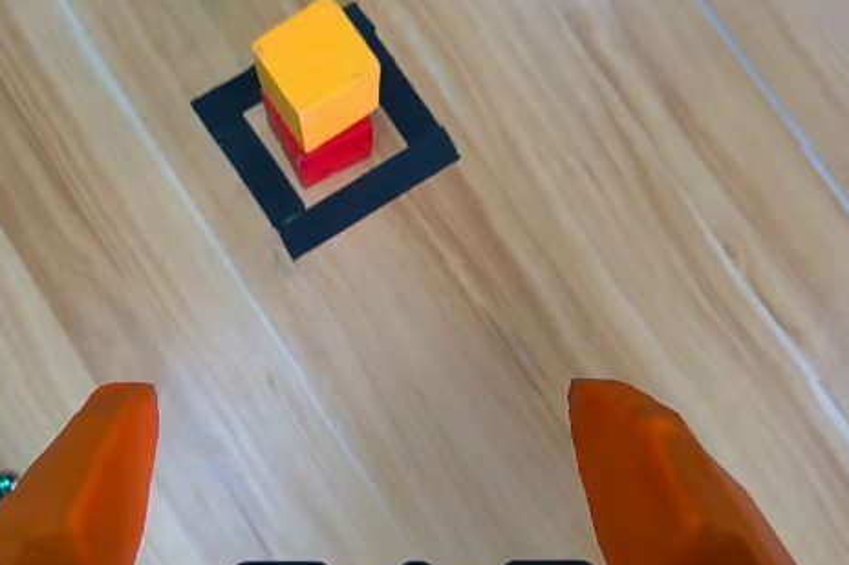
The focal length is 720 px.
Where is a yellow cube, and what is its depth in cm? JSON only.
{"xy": [319, 68], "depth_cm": 29.6}
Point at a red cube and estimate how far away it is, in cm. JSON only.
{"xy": [350, 145], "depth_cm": 34.7}
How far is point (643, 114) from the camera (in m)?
0.372
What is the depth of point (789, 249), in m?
0.365
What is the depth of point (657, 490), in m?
0.112
